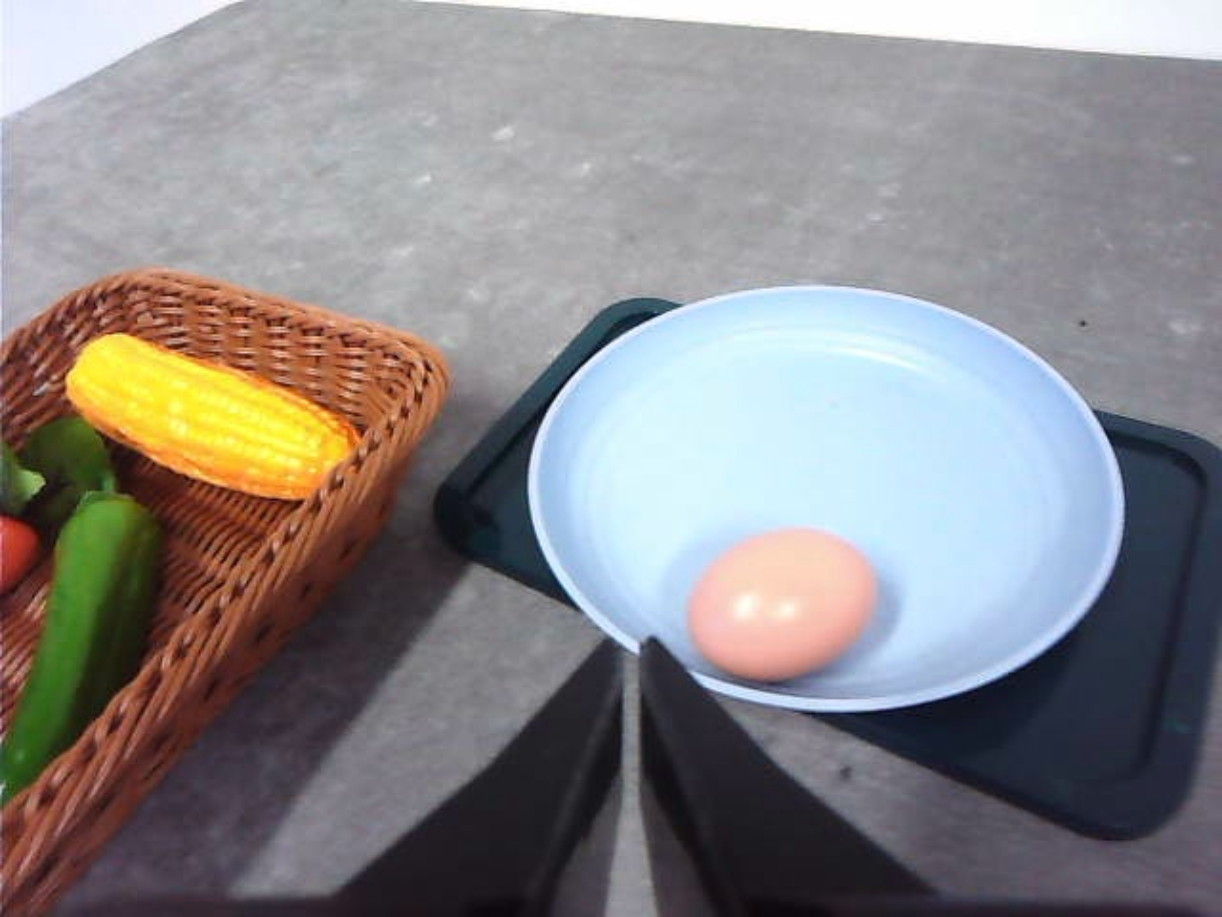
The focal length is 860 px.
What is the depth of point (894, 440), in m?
0.334
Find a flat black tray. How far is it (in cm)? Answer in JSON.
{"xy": [1125, 726], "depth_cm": 25.2}
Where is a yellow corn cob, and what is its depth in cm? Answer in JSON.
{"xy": [201, 415], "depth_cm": 32.2}
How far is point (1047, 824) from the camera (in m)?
0.241
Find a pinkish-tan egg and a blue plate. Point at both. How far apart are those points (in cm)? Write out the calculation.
Pinkish-tan egg: pixel (781, 604), depth ≈ 24.7 cm
Blue plate: pixel (860, 404), depth ≈ 34.8 cm
Difference in the image plane ≈ 8.1 cm
Depth difference = 34.8 - 24.7 = 10.1 cm
Distance = √(difference in the image plane² + depth difference²) = √(8.1² + 10.1²) = 12.9 cm
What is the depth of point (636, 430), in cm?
34.6
